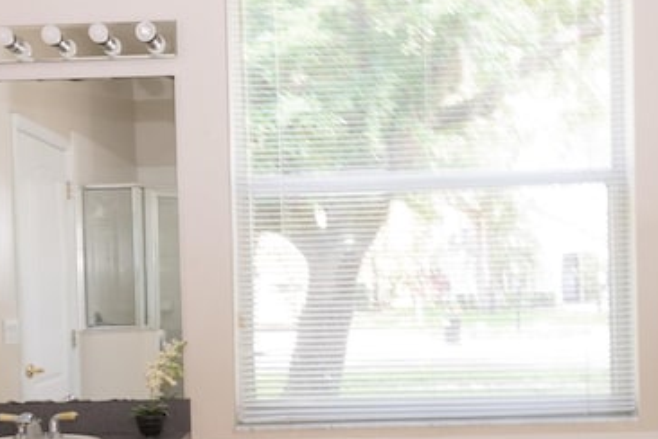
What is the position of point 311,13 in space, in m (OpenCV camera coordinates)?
(-0.06, -0.68, 3.11)

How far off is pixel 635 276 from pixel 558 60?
0.75 m

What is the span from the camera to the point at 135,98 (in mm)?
3053

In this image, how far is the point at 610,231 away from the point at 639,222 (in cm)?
10

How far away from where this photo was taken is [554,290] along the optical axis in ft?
9.99

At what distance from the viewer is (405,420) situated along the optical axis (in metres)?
3.01

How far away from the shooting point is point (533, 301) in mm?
3048

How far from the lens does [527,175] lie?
307cm

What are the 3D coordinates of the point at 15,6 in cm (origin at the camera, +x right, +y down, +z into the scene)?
(-103, -70, 308)

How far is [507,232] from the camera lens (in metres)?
3.06

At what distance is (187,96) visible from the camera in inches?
120

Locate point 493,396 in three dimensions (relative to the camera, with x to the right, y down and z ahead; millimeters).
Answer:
(544, 586, 3033)

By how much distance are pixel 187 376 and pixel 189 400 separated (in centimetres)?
8

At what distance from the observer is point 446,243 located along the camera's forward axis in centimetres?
306

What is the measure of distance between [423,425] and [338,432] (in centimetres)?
28

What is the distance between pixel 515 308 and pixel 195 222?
1091mm

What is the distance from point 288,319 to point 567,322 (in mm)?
921

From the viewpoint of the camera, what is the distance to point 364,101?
3.09 m
